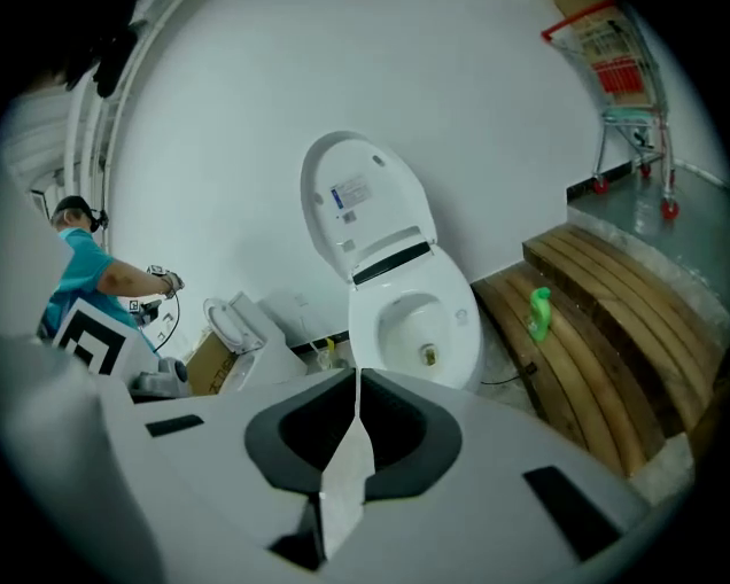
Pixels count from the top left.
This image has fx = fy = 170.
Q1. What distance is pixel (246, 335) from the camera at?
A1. Roughly 91.4 centimeters

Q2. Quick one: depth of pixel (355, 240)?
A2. Roughly 65.4 centimeters

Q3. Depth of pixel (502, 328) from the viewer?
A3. Roughly 60.9 centimeters

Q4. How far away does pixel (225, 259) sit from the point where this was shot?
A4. Roughly 84.4 centimeters

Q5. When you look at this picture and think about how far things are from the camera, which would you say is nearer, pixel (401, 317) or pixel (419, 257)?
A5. Pixel (419, 257)

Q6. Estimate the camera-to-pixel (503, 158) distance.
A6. Roughly 50.8 centimeters

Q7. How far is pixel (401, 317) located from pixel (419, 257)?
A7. Roughly 23.4 centimeters

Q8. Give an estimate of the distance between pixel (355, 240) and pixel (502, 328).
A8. Roughly 70.0 centimeters

